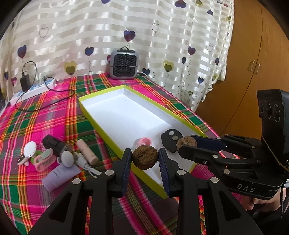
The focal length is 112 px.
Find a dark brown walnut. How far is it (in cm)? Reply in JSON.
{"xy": [144, 157], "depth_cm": 11.1}
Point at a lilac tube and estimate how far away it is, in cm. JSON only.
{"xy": [60, 176], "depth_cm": 11.3}
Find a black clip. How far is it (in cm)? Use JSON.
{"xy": [53, 144], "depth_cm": 14.2}
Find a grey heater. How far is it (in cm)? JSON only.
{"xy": [124, 64], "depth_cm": 41.0}
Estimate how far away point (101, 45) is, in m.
0.389
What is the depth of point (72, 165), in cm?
14.2
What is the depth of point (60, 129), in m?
0.195
